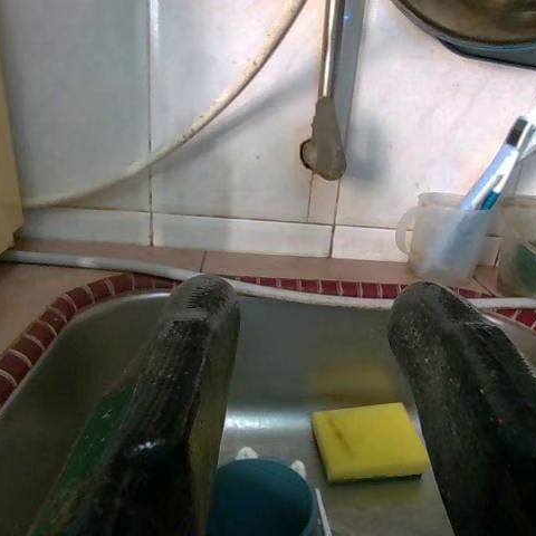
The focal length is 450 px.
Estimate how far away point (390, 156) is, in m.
0.46
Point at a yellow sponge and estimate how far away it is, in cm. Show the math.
Location: (369, 441)
Edge pixels: (366, 407), (374, 477)
Span in pixels = sqrt((374 - 366)^2 + (477 - 407)^2) = 70 px
Real span: about 6.6 cm
Distance = focal length * real span / span in pixels = 450 * 6.6 / 70 = 42.4 cm
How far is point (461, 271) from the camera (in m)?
0.44
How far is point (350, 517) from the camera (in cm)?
38.2
